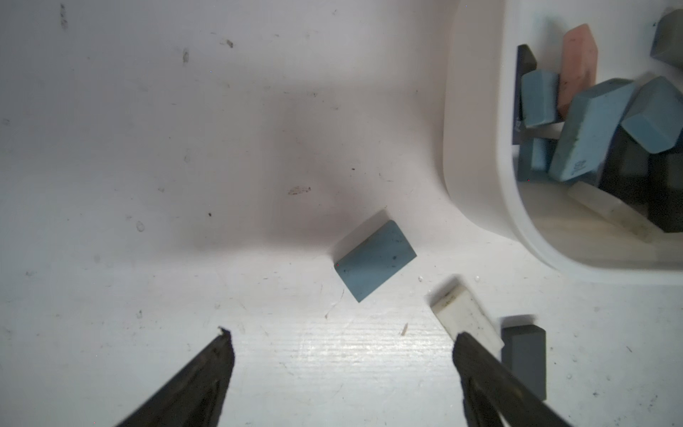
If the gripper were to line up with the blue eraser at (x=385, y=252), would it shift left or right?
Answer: Right.
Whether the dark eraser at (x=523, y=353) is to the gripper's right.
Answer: Yes.
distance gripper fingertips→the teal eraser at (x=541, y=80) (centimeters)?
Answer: 15.4 cm.
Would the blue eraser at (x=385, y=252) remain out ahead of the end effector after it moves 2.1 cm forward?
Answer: Yes.
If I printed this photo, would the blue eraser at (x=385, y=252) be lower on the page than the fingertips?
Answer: No.
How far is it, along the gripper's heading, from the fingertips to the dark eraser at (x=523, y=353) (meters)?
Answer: 0.034 m.
